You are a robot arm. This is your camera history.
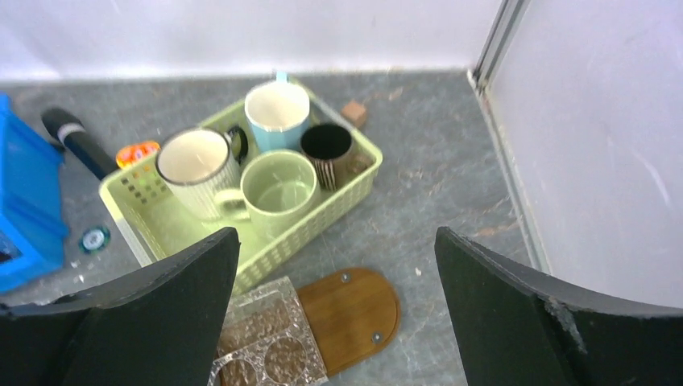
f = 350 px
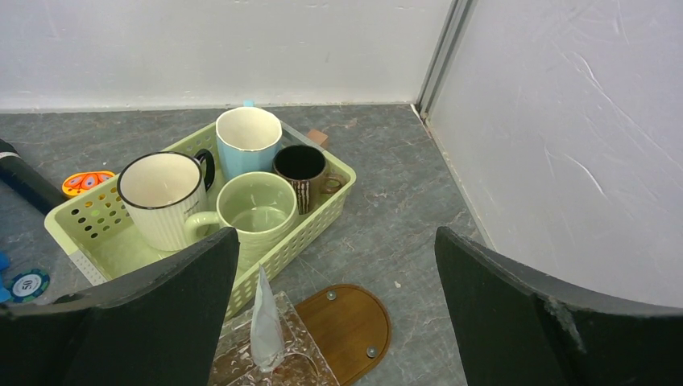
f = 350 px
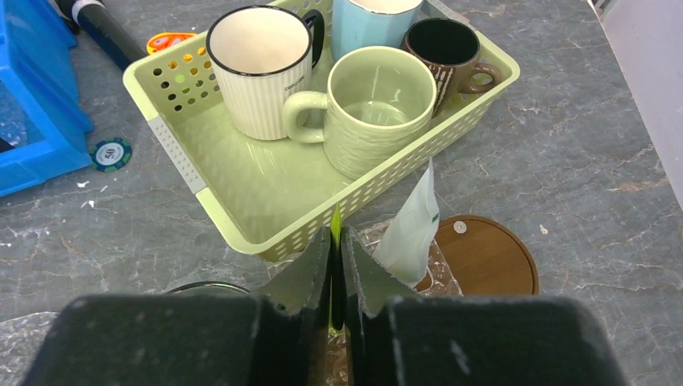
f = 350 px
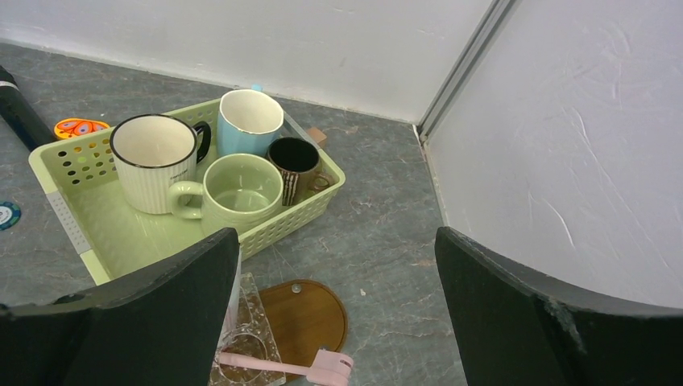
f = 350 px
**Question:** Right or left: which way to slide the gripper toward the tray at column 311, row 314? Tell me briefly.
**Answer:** I'm going with left.

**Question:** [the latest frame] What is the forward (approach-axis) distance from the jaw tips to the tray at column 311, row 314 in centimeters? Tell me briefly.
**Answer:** Looks like 6.3 cm.

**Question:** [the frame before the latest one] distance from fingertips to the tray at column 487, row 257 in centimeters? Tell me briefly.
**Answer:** Close to 19.5 cm.

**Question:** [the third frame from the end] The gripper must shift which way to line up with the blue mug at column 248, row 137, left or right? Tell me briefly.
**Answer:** Hmm, left.

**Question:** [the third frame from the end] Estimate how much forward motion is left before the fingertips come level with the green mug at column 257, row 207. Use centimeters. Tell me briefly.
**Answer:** Approx. 20.2 cm.

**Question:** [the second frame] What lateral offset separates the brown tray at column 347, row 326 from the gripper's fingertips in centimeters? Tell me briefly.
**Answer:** Estimate: 0.9 cm to the right.

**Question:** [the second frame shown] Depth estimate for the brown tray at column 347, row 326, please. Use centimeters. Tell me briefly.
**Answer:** It's 38.6 cm away.

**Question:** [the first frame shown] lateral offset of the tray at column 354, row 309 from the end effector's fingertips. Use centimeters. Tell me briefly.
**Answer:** That's 1.9 cm to the right.

